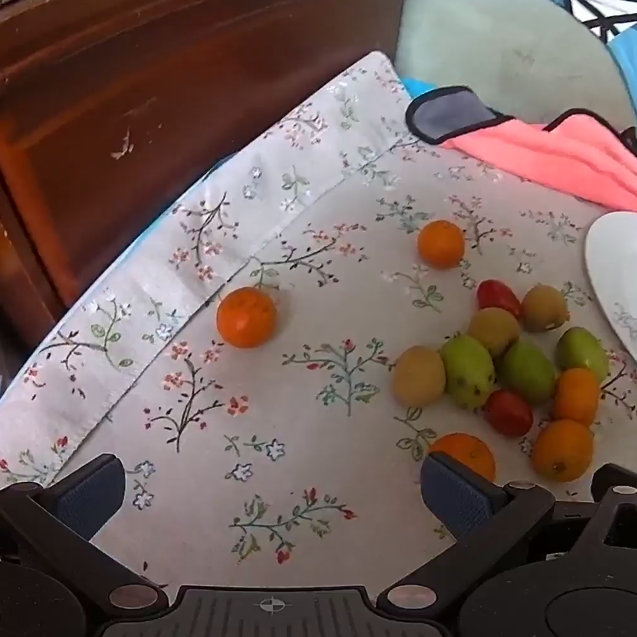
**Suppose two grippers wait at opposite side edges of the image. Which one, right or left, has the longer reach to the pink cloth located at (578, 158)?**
left

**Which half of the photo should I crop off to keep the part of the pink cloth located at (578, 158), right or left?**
left

